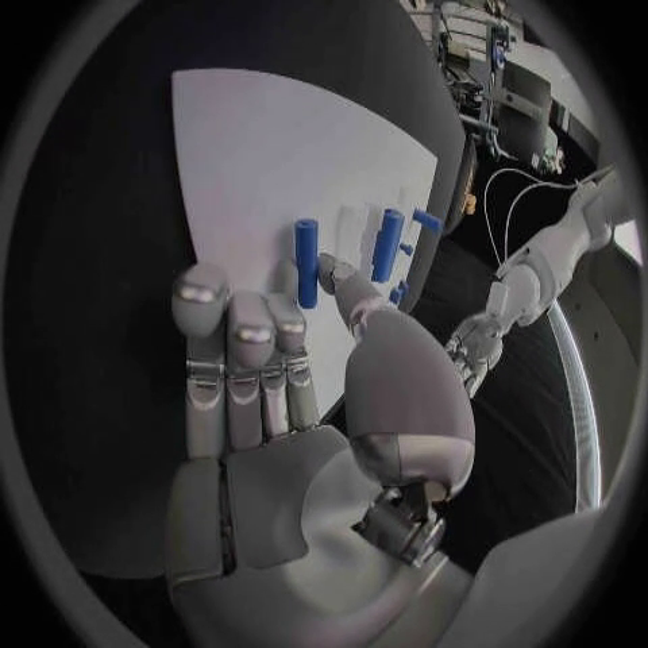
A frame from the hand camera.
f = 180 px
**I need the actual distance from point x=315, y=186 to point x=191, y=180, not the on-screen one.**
3.0 inches

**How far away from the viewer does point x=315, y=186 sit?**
4.3 inches

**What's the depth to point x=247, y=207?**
3.4 inches

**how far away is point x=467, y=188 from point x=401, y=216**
64.0 inches

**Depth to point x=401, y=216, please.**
6.1 inches

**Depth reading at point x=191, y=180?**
2.4 inches

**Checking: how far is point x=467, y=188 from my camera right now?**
40.1 inches

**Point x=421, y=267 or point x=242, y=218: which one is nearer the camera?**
point x=242, y=218

